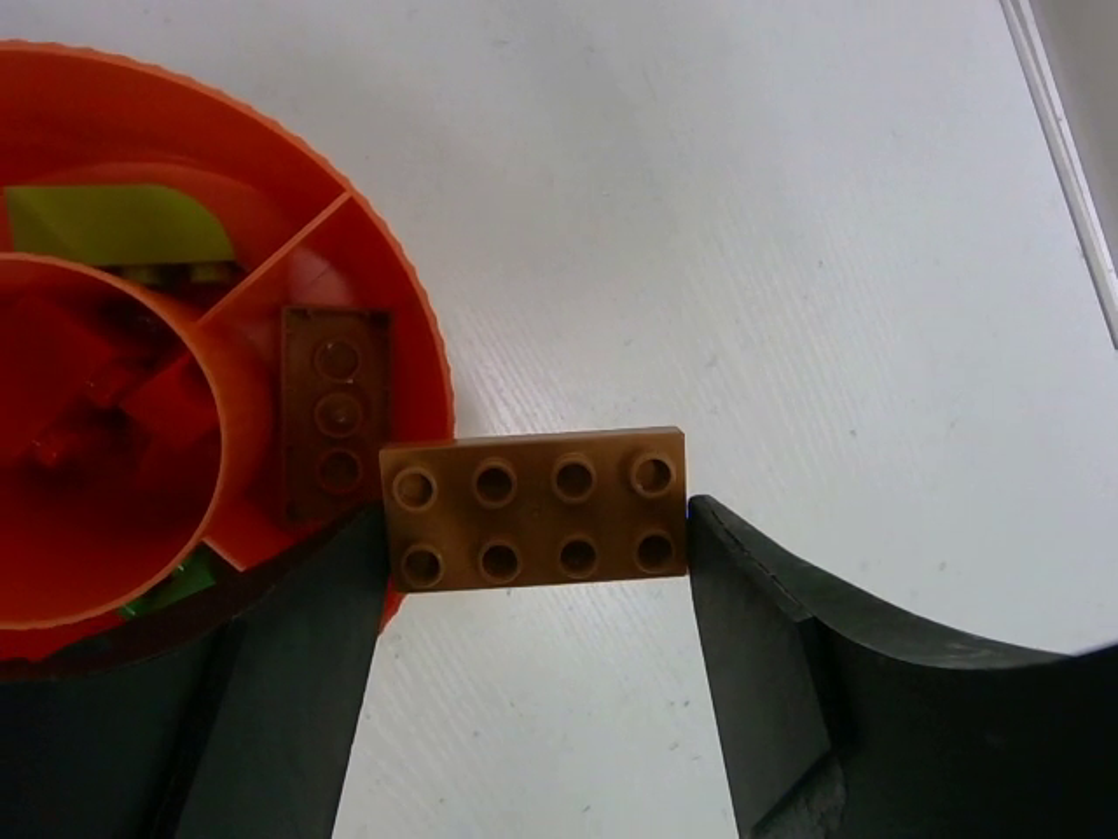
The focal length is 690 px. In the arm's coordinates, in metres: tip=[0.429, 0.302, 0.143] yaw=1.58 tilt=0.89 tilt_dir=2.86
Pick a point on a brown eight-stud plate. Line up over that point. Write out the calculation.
Brown eight-stud plate: pixel (533, 516)
Where the gripper would land: (538, 513)
Offset right in the image ≈ -0.003 m
Offset up in the image ≈ 0.001 m
Image right, in the arm's axes = (cos(yaw), sin(yaw)) = (cos(1.58), sin(1.58)) = (-0.009, 1.000)
Image up, in the arm's axes = (-sin(yaw), cos(yaw)) = (-1.000, -0.009)
Move = offset right * image right + offset up * image up = -0.003 * (-0.009, 1.000) + 0.001 * (-1.000, -0.009) = (-0.001, -0.003) m
Target = tip + move = (0.429, 0.302) + (-0.001, -0.003) = (0.428, 0.299) m
Length of the move = sqrt((-0.001)^2 + (-0.003)^2) = 0.003 m
Already lined up (within 0.02 m)? 0.003 < 0.02, so yes
